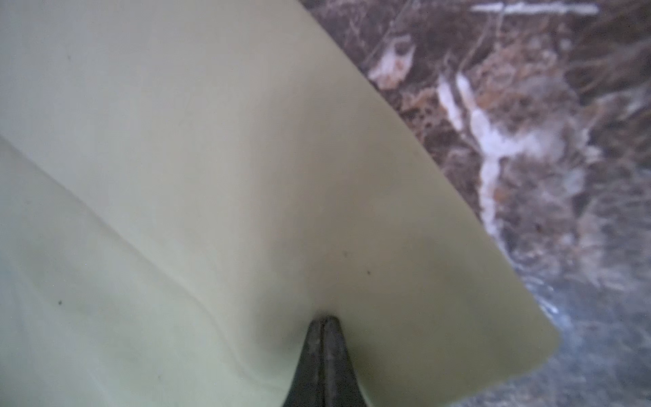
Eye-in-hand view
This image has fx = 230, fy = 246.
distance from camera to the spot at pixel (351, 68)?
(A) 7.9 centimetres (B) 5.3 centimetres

A

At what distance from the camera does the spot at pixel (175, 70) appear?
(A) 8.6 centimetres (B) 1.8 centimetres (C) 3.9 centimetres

A

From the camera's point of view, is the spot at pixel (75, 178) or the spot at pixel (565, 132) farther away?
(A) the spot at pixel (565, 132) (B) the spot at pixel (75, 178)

B

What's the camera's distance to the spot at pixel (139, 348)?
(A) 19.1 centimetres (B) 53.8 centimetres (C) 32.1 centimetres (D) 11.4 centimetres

D

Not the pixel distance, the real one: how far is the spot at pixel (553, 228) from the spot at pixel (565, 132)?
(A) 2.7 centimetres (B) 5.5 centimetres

A

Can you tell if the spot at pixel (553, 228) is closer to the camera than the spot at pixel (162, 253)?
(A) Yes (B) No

A

